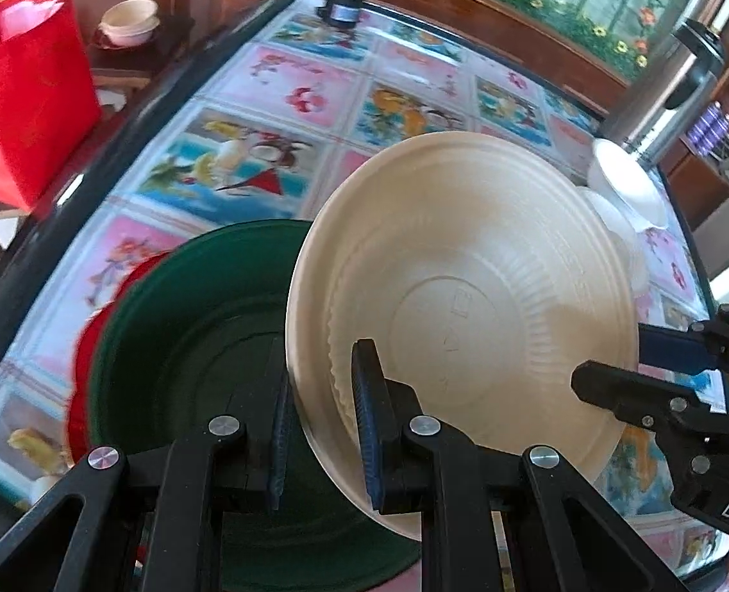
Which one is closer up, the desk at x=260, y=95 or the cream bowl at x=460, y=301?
cream bowl
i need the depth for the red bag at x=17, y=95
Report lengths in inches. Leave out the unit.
12.6
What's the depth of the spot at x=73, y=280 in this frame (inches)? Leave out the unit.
8.2
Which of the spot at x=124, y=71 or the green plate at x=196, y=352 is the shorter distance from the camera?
green plate at x=196, y=352
